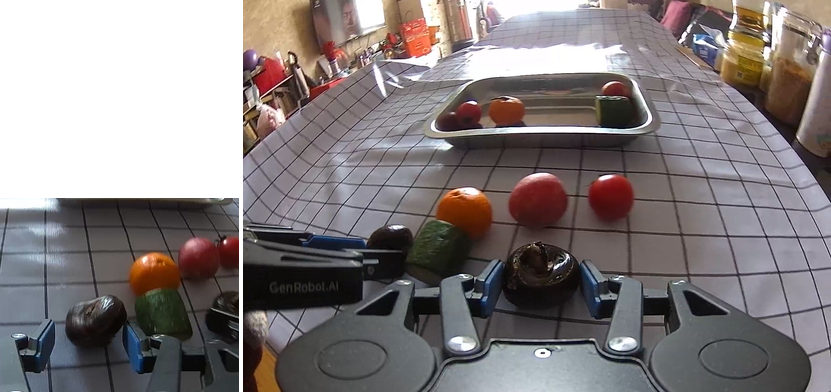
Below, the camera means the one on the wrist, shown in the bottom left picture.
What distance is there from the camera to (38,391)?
147 mm

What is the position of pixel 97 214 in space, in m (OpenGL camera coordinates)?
(-0.022, 0.086, -0.255)

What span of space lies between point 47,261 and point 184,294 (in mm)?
125

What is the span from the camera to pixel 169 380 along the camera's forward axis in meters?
0.074

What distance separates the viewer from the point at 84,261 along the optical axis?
0.707 feet

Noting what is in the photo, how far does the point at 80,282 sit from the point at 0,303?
0.223ft

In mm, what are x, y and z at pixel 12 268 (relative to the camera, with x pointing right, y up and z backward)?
(-90, 21, -195)

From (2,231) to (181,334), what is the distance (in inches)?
7.28

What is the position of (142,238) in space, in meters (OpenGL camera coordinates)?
(0.024, 0.057, -0.248)

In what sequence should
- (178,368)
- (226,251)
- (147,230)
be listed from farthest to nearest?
(147,230) > (226,251) > (178,368)

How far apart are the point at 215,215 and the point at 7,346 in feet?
1.003

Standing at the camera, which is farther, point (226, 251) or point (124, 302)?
point (226, 251)

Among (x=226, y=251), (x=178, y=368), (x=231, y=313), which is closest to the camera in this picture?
(x=178, y=368)

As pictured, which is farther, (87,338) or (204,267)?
(204,267)

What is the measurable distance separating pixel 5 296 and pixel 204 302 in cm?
17.1

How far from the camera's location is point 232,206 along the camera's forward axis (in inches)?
13.17

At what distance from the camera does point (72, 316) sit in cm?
15.9

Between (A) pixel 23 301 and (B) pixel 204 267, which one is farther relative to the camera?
(B) pixel 204 267

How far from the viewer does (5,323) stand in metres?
0.168

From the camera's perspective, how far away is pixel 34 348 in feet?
0.350

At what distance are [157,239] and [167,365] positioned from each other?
0.618 feet

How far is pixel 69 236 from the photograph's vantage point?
229 mm

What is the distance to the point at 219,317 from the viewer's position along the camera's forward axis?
0.589 ft
